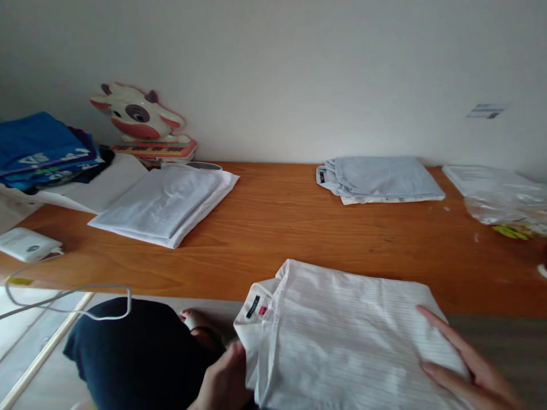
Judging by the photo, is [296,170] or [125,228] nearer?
[125,228]

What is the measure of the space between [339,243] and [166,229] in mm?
446

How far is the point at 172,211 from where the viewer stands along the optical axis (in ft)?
1.637

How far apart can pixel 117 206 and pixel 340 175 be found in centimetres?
69.3

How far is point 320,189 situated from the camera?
595 millimetres

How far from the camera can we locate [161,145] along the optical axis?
0.609 meters

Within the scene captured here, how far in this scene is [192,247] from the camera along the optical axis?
1.458 ft

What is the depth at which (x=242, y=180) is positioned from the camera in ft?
2.064

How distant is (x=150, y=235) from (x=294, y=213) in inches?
15.24

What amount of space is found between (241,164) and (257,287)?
58.1 cm

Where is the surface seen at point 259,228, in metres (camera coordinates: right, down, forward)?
(-0.038, 0.085, 0.481)

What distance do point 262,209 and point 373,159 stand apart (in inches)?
18.51

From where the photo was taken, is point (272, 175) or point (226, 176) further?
point (272, 175)

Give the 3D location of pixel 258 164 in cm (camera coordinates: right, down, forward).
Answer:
(-6.2, -21.7, 71.4)

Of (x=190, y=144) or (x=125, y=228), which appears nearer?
(x=125, y=228)

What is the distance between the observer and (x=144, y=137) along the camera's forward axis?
58.4cm

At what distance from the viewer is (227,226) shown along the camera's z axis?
0.485 m

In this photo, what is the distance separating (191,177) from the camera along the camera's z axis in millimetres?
567

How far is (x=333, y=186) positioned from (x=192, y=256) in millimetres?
481

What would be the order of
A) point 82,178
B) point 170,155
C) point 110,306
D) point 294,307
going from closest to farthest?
point 294,307 < point 110,306 < point 82,178 < point 170,155

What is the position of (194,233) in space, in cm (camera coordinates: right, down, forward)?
(-21.2, 10.3, 47.3)

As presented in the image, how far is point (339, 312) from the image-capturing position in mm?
310

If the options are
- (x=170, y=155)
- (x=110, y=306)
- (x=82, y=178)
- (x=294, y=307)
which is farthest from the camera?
(x=170, y=155)
